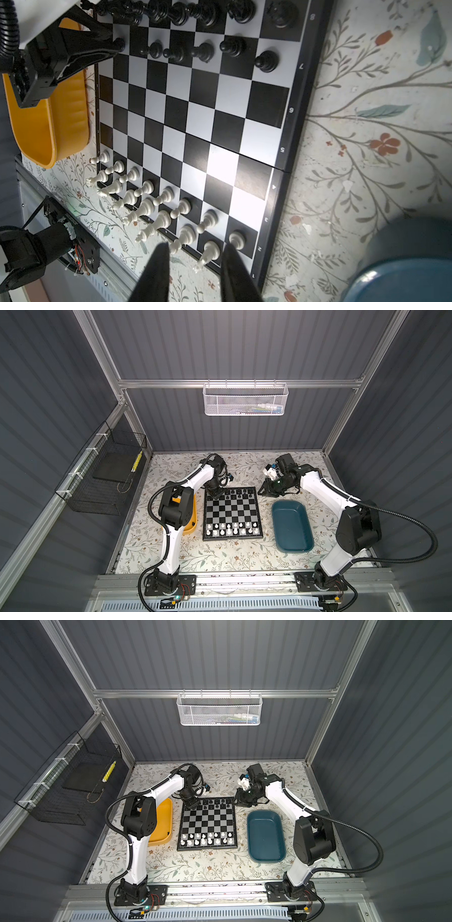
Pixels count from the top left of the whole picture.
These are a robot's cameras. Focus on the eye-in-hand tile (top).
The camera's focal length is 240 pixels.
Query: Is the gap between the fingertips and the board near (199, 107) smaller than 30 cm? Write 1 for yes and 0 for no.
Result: 1
